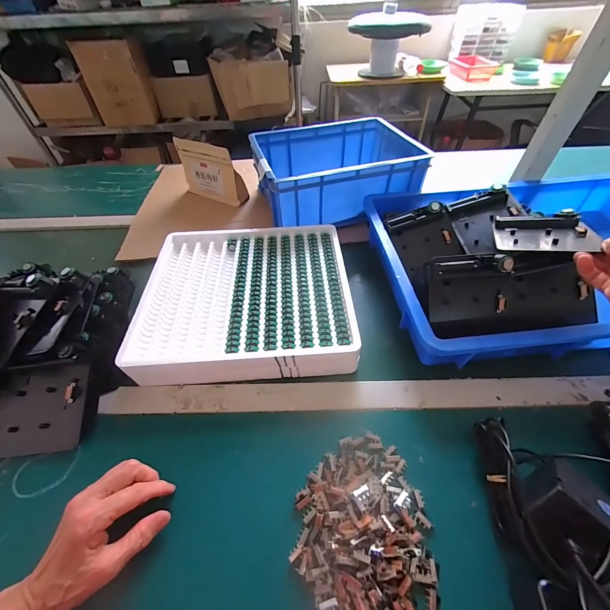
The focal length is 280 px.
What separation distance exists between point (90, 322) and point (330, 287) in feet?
1.15

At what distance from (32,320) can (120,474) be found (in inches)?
9.60

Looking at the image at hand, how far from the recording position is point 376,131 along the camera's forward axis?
74.0cm

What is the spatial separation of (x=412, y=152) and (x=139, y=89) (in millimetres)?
1631

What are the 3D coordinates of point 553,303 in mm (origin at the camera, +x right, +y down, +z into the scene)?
(335, -1, 381)

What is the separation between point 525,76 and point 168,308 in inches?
83.52

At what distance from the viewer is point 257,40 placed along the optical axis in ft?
5.35

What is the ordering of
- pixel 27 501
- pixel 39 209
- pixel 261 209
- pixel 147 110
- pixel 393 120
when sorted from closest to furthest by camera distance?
pixel 27 501 < pixel 261 209 < pixel 39 209 < pixel 147 110 < pixel 393 120

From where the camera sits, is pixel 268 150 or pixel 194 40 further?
pixel 194 40

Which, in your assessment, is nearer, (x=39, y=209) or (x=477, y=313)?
(x=477, y=313)

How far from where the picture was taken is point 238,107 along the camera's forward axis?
1.55m

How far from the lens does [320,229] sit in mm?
546

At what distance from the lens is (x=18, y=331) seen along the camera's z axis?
36.3 cm

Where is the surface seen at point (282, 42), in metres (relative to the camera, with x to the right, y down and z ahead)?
(-0.110, -1.292, 1.391)

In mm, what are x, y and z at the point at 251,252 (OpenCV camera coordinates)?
(-98, -96, 515)

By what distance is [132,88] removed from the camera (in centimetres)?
147.3

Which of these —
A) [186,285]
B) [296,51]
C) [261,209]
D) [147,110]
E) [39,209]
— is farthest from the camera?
[147,110]

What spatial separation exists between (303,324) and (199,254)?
25.6 cm

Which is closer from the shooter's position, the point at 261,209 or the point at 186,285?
the point at 186,285

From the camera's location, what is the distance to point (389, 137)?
2.221ft

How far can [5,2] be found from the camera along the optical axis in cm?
123.2

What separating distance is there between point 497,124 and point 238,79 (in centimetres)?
148.2

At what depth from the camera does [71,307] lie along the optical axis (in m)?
0.39
